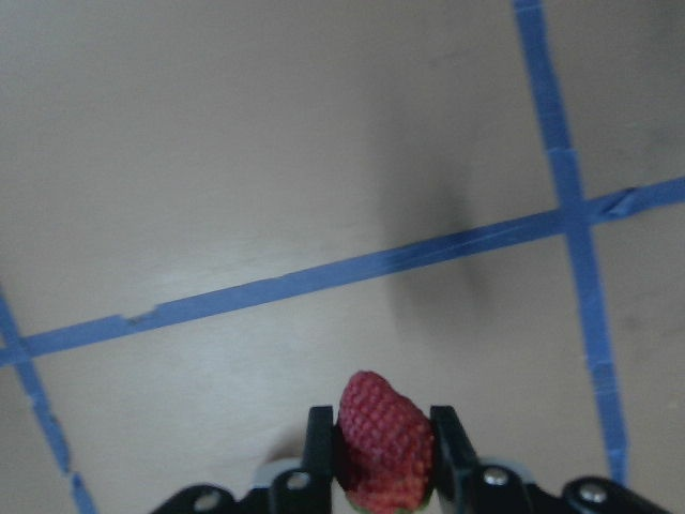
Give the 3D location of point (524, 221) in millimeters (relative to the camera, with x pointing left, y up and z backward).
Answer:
(-70, 15, -192)

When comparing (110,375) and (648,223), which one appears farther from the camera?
(110,375)

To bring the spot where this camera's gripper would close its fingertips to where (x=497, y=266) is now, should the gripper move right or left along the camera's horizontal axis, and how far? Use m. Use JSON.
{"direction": "right", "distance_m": 0.048}

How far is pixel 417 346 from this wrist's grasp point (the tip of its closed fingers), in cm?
5.5

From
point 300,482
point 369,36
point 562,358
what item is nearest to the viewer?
point 300,482

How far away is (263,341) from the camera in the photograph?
0.695ft

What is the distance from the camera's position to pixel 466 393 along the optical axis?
21.1 cm

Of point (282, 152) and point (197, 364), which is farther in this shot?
point (197, 364)

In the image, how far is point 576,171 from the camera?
18.7 centimetres

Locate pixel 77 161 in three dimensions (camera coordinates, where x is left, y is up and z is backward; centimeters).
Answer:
(10.7, 3.9, -20.0)

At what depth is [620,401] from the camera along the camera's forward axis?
0.676ft

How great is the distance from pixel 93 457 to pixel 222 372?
3.11 inches

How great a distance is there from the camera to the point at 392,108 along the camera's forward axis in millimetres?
186

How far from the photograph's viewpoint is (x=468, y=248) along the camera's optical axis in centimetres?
19.7

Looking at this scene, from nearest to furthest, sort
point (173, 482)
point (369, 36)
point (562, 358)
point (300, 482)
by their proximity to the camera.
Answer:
1. point (300, 482)
2. point (369, 36)
3. point (562, 358)
4. point (173, 482)

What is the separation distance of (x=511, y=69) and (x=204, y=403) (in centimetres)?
18.5

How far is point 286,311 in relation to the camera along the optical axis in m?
0.208

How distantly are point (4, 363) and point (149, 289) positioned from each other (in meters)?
0.080

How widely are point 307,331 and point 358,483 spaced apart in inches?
3.32

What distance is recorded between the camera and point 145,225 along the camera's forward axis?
0.204 metres

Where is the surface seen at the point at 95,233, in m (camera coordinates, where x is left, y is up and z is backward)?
(0.103, 0.010, -0.207)

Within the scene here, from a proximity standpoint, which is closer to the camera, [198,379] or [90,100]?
[90,100]

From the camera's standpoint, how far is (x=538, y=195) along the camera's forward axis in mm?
190

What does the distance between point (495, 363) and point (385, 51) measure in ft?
0.429

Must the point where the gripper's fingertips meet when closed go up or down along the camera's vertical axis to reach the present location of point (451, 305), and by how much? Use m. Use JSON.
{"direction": "up", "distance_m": 0.039}

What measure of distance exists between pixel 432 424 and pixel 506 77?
0.124 meters

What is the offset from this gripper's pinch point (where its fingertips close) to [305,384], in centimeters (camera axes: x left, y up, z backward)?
(2.9, 0.3, -5.5)
